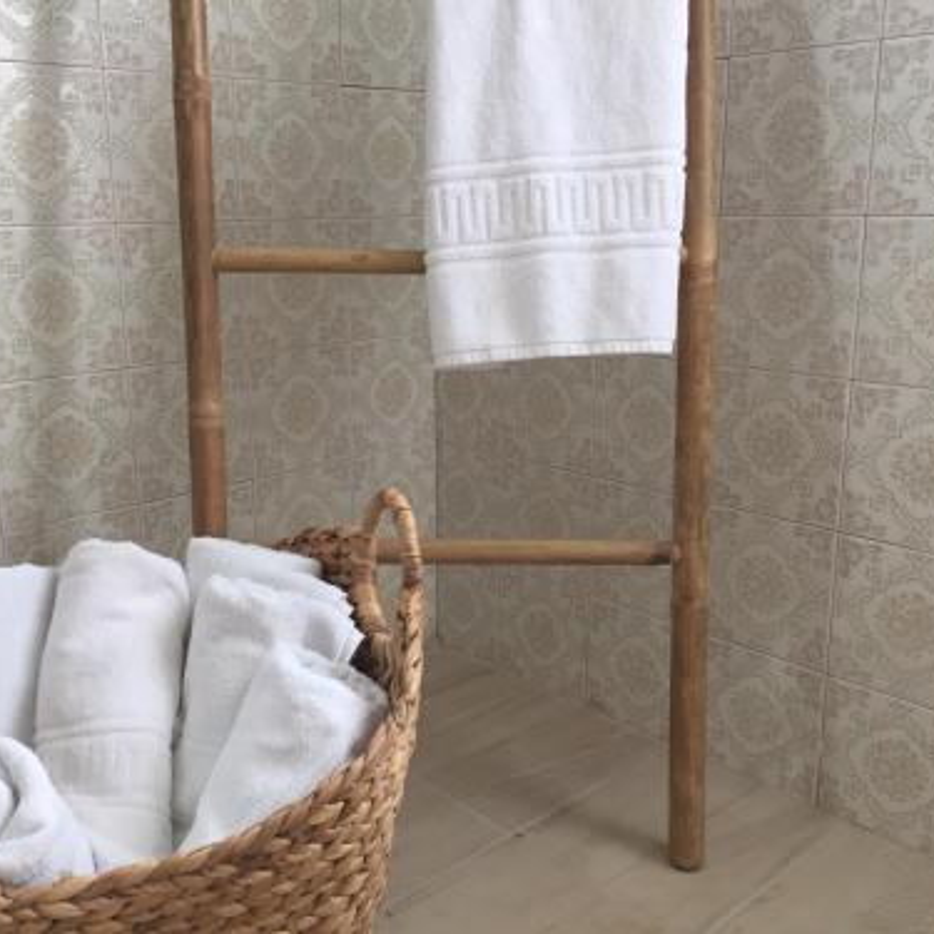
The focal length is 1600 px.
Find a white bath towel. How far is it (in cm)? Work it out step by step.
Position in the image: (115, 696)
Edge pixels: (110, 867), (115, 544)
Size in the image = √((115 − 110)² + (867 − 544)²) = 323 px
True size ≈ 27.2 cm
Distance = focal length × true size ÷ size in the image = 1600 × 27.2 ÷ 323 = 134.7 cm
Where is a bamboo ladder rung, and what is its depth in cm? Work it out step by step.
Position in the image: (327, 262)
Edge pixels: (212, 257), (686, 262)
Size in the image = √((686 − 212)² + (262 − 257)²) = 474 px
True size ≈ 45.6 cm
Distance = focal length × true size ÷ size in the image = 1600 × 45.6 ÷ 474 = 153.9 cm
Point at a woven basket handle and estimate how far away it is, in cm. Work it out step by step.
Position in the image: (409, 613)
Edge pixels: (384, 491), (402, 718)
Size in the image = √((402 − 384)² + (718 − 491)²) = 228 px
True size ≈ 18.8 cm
Distance = focal length × true size ÷ size in the image = 1600 × 18.8 ÷ 228 = 131.9 cm
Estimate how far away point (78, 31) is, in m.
1.585
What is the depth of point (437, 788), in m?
1.750
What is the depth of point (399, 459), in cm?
196.1
